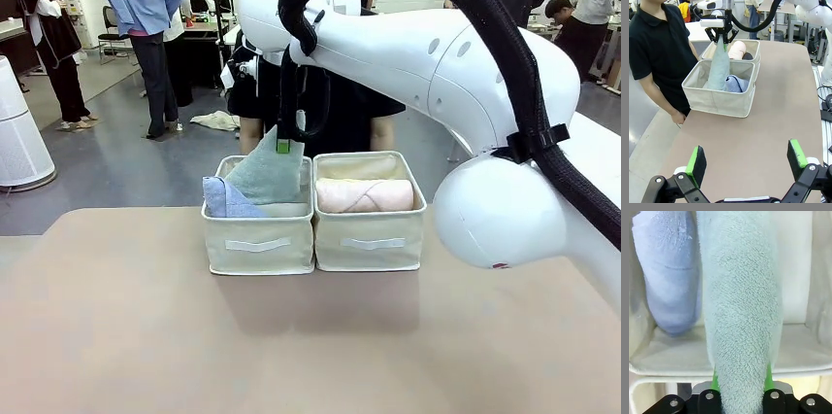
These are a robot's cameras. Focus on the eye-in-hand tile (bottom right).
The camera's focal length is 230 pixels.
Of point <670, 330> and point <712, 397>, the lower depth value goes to point <712, 397>.
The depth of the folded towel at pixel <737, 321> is 12.2 centimetres.
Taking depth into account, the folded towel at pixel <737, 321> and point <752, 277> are 2.9 centimetres apart.
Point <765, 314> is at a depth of 12.8 centimetres.
